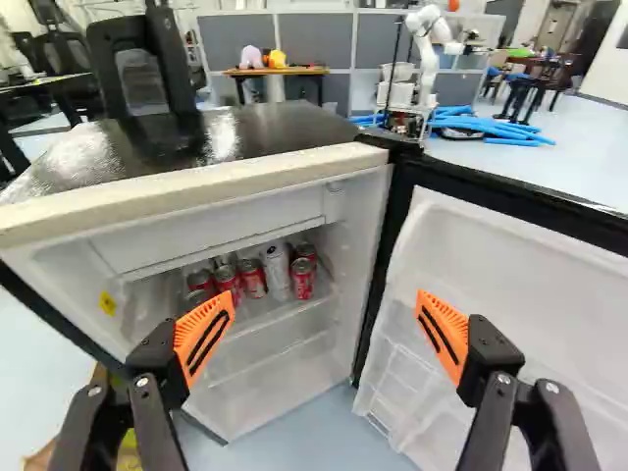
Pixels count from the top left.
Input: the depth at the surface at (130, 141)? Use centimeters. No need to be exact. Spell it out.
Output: thirty-three centimetres
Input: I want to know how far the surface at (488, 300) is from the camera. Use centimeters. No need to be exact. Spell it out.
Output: thirty centimetres
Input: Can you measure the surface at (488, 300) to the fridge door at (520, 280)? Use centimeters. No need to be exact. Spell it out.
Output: five centimetres
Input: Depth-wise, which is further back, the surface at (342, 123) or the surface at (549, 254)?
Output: the surface at (342, 123)
